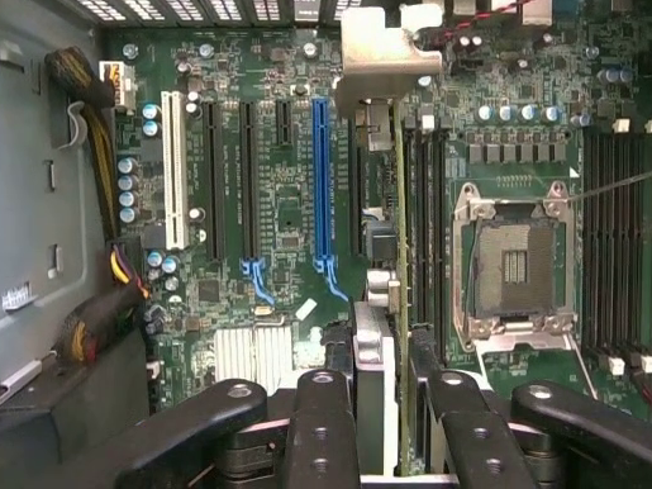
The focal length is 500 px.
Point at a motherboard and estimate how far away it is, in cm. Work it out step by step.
Location: (260, 200)
Endpoints: (121, 196), (650, 205)
Span in pixels = √((650 − 121)² + (205 − 196)²) = 529 px
Physical span ≈ 31.5 cm
Distance = focal length × physical span / span in pixels = 500 × 31.5 / 529 = 29.8 cm
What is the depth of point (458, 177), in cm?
29.7
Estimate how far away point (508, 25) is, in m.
0.282
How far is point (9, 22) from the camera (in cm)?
19.3
